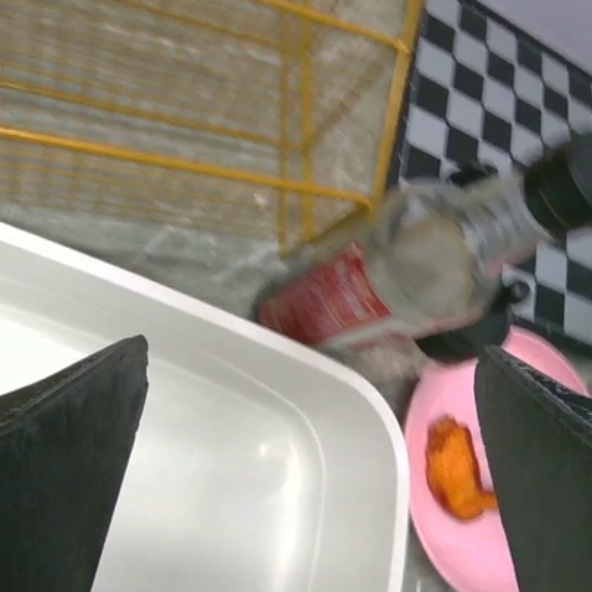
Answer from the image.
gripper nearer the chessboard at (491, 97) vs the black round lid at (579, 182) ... The black round lid.
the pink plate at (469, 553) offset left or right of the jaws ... 103 millimeters to the right.
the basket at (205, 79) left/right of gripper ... Left.
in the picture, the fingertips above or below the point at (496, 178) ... Below.
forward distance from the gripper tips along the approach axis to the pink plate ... 30 millimeters.
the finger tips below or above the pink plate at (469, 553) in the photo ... Above.
